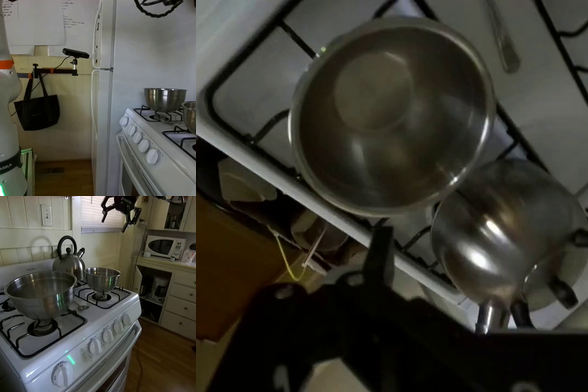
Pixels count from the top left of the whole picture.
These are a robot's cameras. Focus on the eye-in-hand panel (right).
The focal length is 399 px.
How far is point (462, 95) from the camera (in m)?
0.371
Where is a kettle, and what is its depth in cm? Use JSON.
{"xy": [502, 217], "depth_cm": 44.3}
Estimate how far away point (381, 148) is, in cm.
41.7
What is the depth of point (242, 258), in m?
1.488
